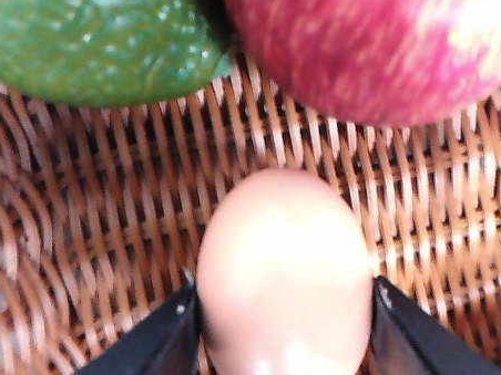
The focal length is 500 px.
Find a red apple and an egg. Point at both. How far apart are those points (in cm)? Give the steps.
Red apple: at (389, 16), depth ≈ 7.1 cm
Egg: at (285, 273), depth ≈ 10.7 cm
Gap across the image ≈ 4.6 cm
Depth gap = 10.7 - 7.1 = 3.6 cm
Distance = √(gap across the image² + depth gap²) = √(4.6² + 3.6²) = 5.8 cm
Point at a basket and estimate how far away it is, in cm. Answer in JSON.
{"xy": [69, 212], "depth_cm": 14.1}
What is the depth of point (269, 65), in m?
0.09
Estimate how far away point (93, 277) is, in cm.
14.3
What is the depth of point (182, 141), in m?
0.14
